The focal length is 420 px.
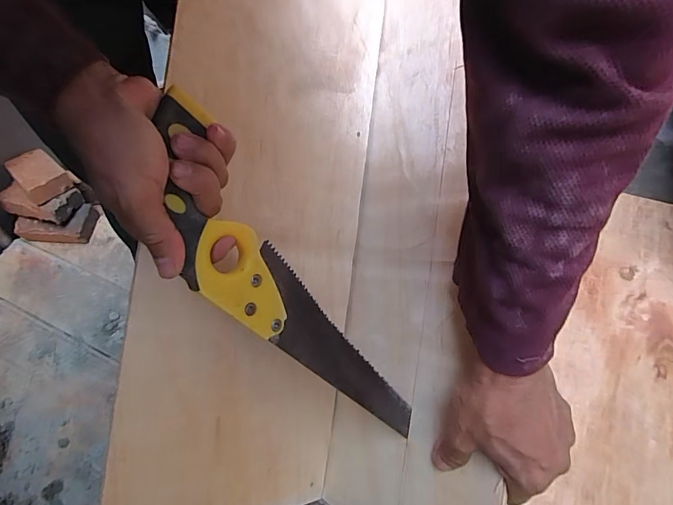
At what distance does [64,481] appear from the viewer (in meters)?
0.719

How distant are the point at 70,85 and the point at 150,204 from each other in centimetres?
8.0

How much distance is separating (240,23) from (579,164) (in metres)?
0.317

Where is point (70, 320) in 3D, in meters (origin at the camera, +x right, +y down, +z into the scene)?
(-0.603, 0.154, 0.904)

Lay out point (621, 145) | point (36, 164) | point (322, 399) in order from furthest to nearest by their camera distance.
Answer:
1. point (36, 164)
2. point (322, 399)
3. point (621, 145)

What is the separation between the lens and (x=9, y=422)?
0.765 metres

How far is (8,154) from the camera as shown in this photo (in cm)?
100.6

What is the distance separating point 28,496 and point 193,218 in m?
0.770

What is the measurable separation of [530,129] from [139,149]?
209 mm

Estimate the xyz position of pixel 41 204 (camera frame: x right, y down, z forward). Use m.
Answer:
(-0.705, -0.114, 0.945)

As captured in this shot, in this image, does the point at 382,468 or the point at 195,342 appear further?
the point at 382,468

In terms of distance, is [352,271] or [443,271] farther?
[352,271]

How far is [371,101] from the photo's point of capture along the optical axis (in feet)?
1.685

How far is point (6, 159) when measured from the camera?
0.990m

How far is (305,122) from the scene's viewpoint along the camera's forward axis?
17.64 inches

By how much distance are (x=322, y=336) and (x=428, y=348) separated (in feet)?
0.388

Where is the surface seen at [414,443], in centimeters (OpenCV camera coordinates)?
(7.1, 17.7, 39.9)

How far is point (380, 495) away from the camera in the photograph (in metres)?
0.417

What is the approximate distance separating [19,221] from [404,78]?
1.008 meters

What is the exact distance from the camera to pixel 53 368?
0.838m

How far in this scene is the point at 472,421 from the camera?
1.018 feet

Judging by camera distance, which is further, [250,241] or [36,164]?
[36,164]

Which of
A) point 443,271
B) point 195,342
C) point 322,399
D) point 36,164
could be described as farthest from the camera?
point 36,164
